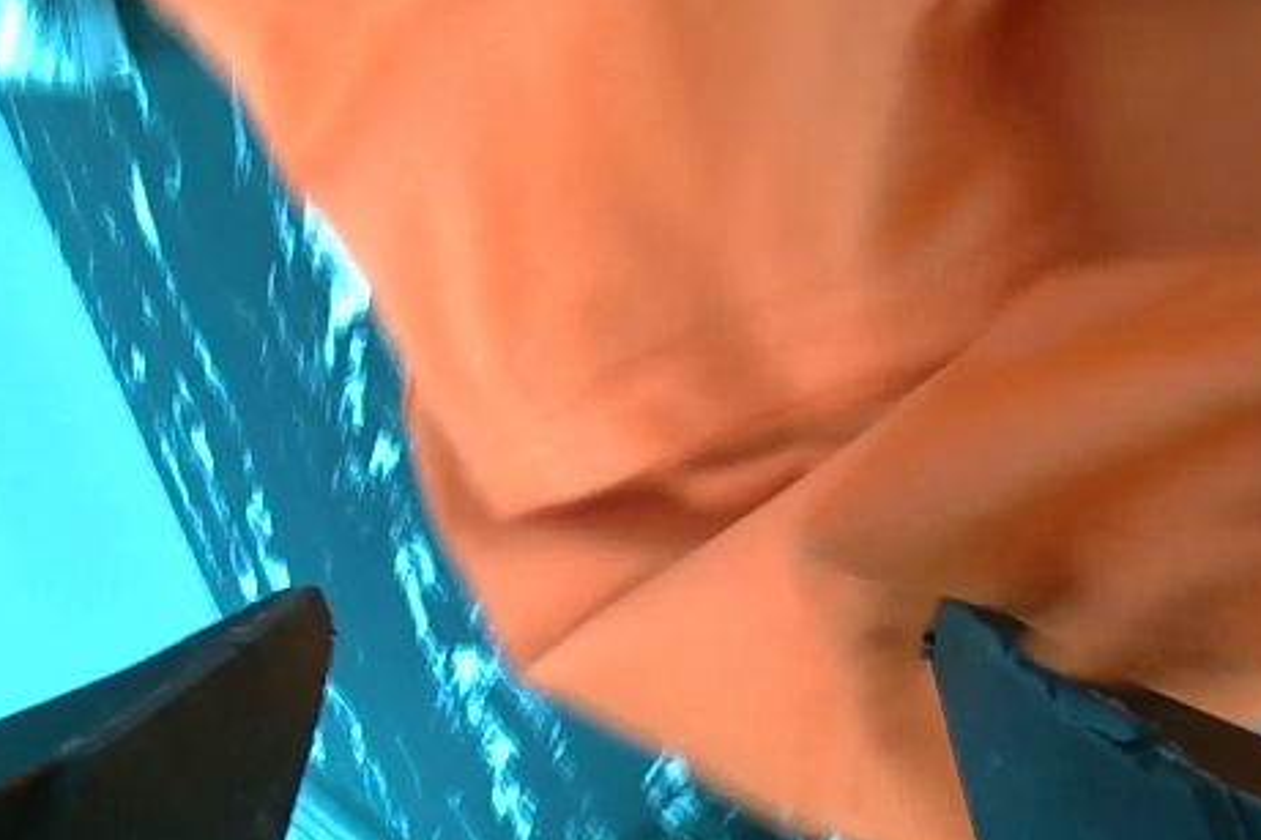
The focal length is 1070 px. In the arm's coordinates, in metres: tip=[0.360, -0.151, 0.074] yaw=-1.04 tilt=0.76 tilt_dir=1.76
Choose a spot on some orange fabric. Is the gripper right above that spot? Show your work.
Orange fabric: at (873, 217)
Going straight down, the gripper lands at: (799, 491)
Error right in the picture ≈ 0.005 m
Error up in the picture ≈ 0.047 m
Picture right, in the arm's axes = (cos(yaw), sin(yaw)) = (cos(-1.04), sin(-1.04)) = (0.506, -0.862)
Picture up, in the arm's axes = (-sin(yaw), cos(yaw)) = (0.862, 0.506)
Move = error right · picture right + error up · picture up = 0.005 · (0.506, -0.862) + 0.047 · (0.862, 0.506) = (0.043, 0.019) m
New position = tip + move = (0.360, -0.151) + (0.043, 0.019) = (0.403, -0.132) m
Length of the move = √(0.043² + 0.019²) = 0.047 m
Lined up (within 0.02 m)? 0.047 ≥ 0.02, so no
